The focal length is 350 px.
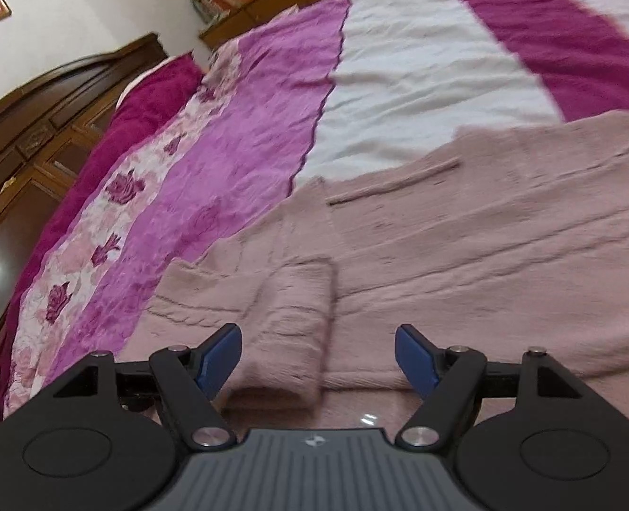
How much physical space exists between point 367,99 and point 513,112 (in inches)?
8.91

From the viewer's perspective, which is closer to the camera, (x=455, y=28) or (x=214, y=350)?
(x=214, y=350)

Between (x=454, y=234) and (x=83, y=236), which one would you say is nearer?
(x=454, y=234)

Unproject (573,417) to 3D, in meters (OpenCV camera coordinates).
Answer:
(0.052, 0.033, 0.051)

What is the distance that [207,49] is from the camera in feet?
7.092

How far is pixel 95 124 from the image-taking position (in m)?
1.207

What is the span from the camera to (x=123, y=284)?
48.9cm

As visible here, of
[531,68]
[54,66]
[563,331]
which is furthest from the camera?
[54,66]

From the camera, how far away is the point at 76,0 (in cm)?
119.9

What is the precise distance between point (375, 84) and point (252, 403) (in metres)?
0.441

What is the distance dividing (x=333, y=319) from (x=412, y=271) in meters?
0.061

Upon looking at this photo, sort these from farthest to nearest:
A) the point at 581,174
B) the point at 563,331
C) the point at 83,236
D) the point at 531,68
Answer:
the point at 83,236 > the point at 531,68 > the point at 581,174 > the point at 563,331

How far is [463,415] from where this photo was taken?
0.064 m

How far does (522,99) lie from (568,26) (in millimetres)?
215

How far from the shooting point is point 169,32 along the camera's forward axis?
1.851 metres

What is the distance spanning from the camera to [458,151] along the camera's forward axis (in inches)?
10.33

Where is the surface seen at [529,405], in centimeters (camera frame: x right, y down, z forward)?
(4.4, 3.1, 5.9)

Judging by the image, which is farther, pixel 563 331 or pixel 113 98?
pixel 113 98

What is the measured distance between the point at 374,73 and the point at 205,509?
54.7 cm

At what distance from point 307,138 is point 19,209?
41.63 inches

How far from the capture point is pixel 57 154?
1.040 meters

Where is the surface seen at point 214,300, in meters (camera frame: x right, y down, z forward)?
(-0.091, 0.041, 0.313)

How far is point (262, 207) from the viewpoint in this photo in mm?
407
